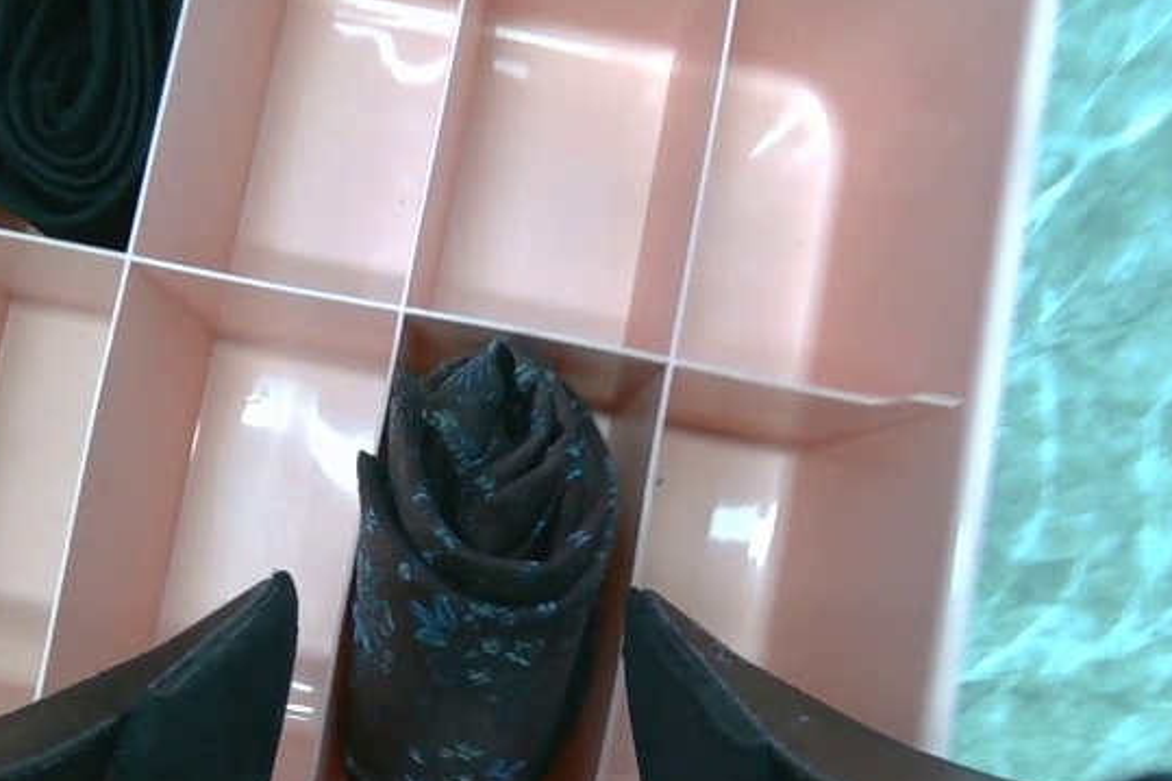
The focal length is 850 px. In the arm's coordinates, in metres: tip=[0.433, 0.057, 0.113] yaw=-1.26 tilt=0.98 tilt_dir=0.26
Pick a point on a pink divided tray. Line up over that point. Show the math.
Pink divided tray: at (740, 192)
Going straight down, the gripper lands at: (459, 602)
Error right in the image ≈ 0.086 m
Error up in the image ≈ 0.123 m
Image right, in the arm's axes = (cos(yaw), sin(yaw)) = (cos(-1.26), sin(-1.26)) = (0.306, -0.952)
Image up, in the arm's axes = (-sin(yaw), cos(yaw)) = (0.952, 0.306)
Move = error right × image right + error up × image up = 0.086 × (0.306, -0.952) + 0.123 × (0.952, 0.306) = (0.143, -0.044) m
New position = tip + move = (0.433, 0.057) + (0.143, -0.044) = (0.576, 0.013) m
Distance to move = √(0.143² + (-0.044)²) = 0.150 m
Lined up before moving (within 0.02 m)? 0.150 ≥ 0.02, so no
